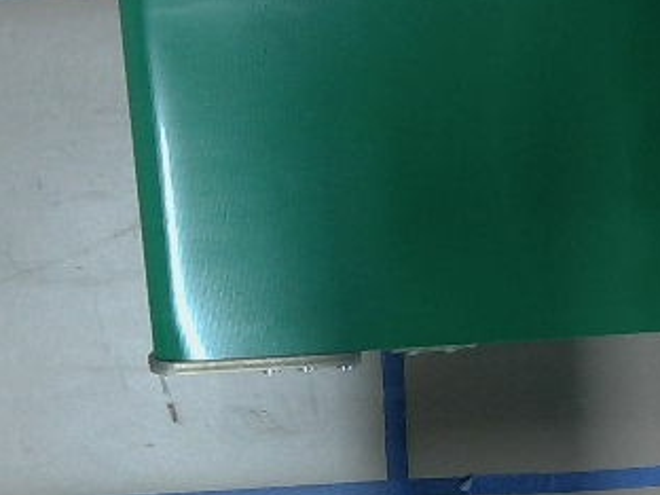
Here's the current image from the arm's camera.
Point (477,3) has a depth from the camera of 35.0 centimetres.
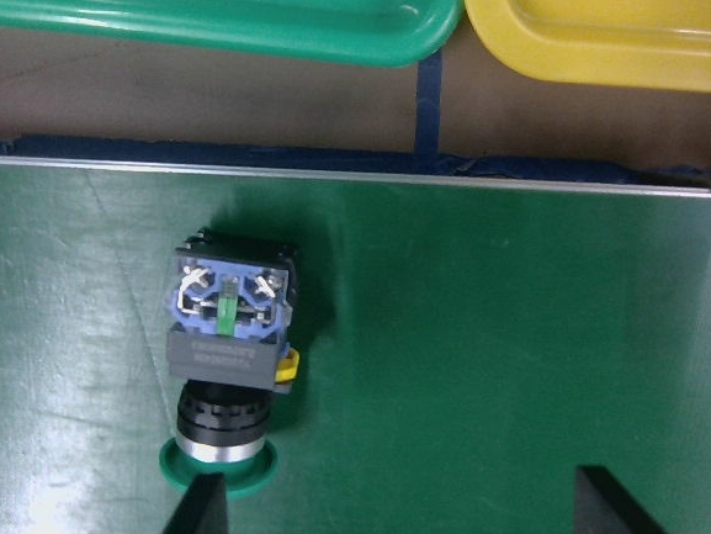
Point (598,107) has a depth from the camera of 24.1 centimetres.
